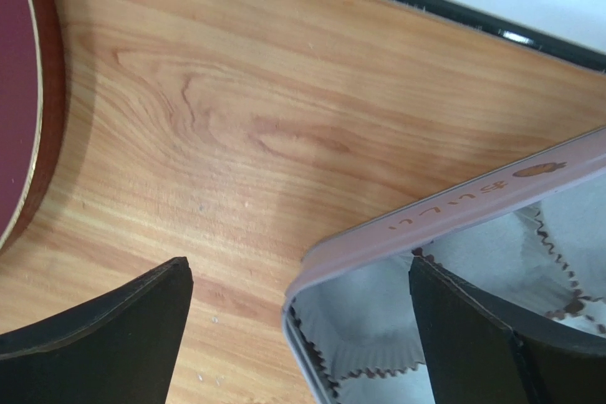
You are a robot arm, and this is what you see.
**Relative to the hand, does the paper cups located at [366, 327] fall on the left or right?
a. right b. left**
a

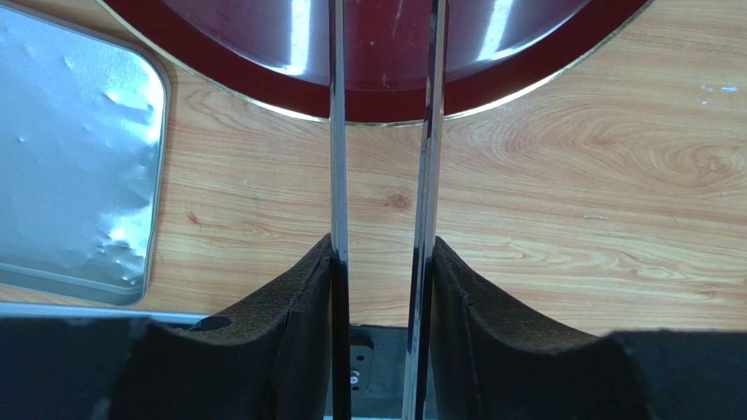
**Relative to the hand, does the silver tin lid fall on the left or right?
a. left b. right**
a

